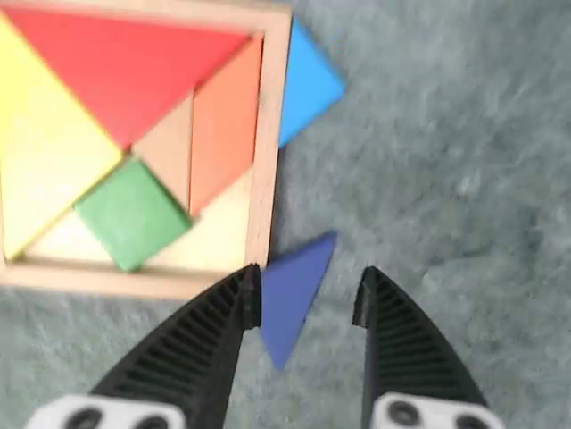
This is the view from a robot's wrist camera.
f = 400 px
the green square located at (x=129, y=212), width

3.6 centimeters

What's the depth of the green square located at (x=129, y=212) in this frame?

17.2 centimeters

